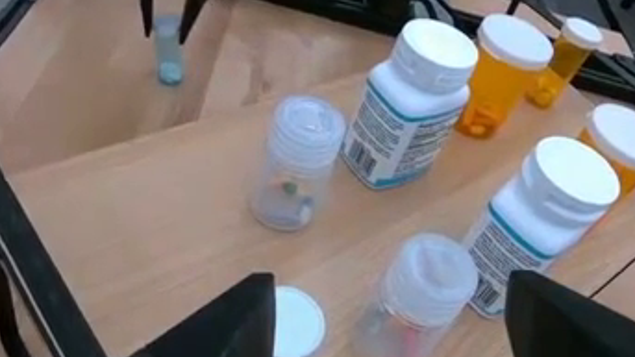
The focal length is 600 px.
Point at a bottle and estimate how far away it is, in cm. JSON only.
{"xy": [417, 93], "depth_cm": 28.3}
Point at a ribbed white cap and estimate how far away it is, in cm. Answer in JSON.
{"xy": [582, 34], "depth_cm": 38.7}
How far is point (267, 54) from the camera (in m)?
0.618
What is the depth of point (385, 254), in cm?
29.2
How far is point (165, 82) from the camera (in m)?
0.548
